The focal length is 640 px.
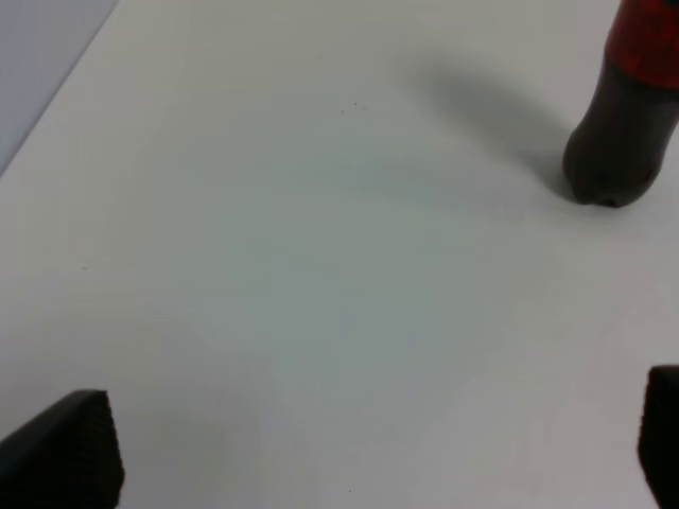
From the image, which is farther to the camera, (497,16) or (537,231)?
(497,16)

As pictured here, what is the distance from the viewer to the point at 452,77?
0.528 m

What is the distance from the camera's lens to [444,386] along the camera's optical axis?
367 mm

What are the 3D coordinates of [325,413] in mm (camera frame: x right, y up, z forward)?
(-11, -86, 356)

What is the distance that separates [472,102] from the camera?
0.510m

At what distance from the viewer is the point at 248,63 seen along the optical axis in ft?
1.761

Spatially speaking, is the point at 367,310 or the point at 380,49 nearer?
the point at 367,310

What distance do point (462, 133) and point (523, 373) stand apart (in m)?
0.200

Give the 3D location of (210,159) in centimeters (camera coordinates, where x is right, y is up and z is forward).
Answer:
(-9.8, 7.1, 47.0)

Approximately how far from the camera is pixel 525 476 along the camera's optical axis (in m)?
0.337

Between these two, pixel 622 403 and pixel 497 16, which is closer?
pixel 622 403

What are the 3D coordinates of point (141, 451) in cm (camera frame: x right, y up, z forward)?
(-10.8, -10.3, 34.3)

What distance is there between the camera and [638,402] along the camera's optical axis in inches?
14.25

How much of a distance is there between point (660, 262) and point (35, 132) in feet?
1.478

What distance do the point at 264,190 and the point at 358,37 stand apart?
19.0cm

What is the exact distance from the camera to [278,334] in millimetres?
385

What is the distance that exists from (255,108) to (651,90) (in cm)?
28.1

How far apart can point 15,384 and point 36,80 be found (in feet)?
0.790

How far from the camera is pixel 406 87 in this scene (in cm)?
52.0

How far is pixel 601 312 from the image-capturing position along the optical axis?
1.302ft

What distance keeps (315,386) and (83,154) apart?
252 millimetres
